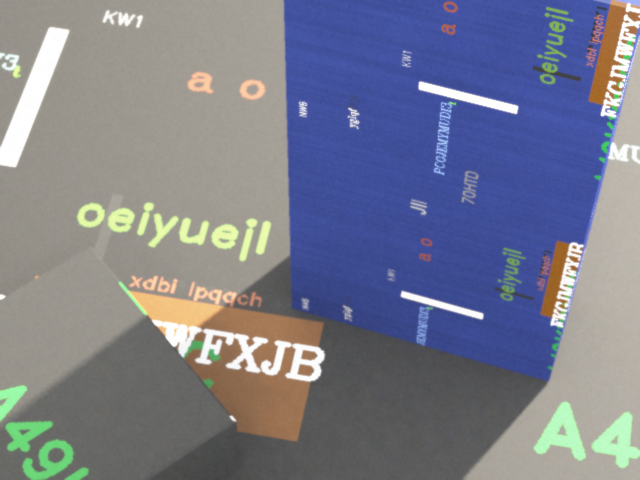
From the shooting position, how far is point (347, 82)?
0.405 meters

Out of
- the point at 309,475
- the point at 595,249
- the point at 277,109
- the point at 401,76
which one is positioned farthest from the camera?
the point at 277,109

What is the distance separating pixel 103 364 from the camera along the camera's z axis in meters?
0.463

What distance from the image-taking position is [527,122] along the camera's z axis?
39.4cm

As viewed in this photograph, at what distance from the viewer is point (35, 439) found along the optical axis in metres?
0.448

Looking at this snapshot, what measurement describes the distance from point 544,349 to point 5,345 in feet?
0.558

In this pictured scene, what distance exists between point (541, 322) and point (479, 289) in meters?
0.022

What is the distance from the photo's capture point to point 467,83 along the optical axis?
390mm

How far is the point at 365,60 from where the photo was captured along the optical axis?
395 millimetres

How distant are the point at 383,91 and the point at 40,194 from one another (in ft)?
0.587

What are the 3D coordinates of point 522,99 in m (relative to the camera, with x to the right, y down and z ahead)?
(0.052, -0.036, 0.388)

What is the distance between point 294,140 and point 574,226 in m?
0.084

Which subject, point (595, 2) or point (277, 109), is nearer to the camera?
point (595, 2)

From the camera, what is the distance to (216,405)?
45.5cm

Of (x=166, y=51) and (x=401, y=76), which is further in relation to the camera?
(x=166, y=51)

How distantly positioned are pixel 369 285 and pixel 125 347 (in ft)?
0.263

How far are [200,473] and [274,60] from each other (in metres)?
0.181

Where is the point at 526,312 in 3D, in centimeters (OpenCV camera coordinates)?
(6.4, 2.2, 46.4)

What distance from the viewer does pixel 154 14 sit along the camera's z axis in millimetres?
588

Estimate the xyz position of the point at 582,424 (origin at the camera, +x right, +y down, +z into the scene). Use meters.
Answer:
(0.085, 0.060, 0.483)

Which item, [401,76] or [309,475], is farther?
[309,475]

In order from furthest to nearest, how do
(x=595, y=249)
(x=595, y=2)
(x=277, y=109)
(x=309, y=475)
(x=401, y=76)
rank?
1. (x=277, y=109)
2. (x=595, y=249)
3. (x=309, y=475)
4. (x=401, y=76)
5. (x=595, y=2)

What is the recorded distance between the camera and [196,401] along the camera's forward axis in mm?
456
